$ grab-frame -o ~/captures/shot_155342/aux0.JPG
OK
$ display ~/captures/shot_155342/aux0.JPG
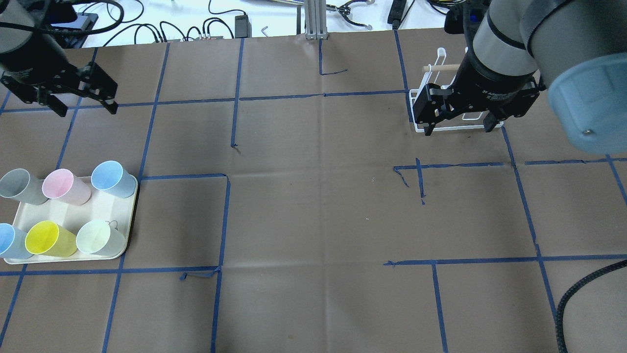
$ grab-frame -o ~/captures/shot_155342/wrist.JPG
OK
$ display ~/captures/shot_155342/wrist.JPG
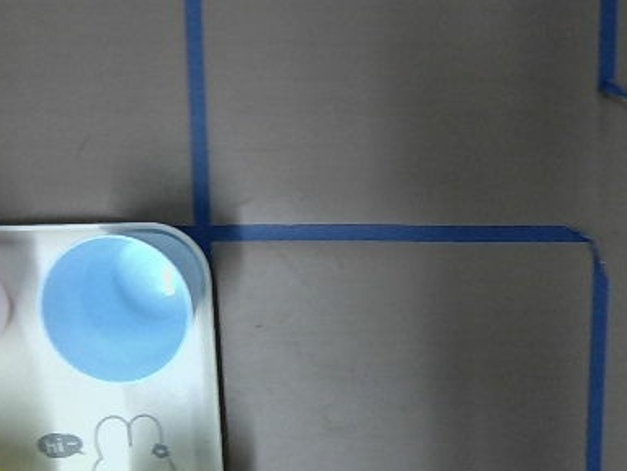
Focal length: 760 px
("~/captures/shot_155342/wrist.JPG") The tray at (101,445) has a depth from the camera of 484 millimeters.
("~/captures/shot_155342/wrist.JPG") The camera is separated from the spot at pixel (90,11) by 446 millimeters.
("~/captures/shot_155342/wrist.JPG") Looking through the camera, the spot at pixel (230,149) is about 453 millimeters away.
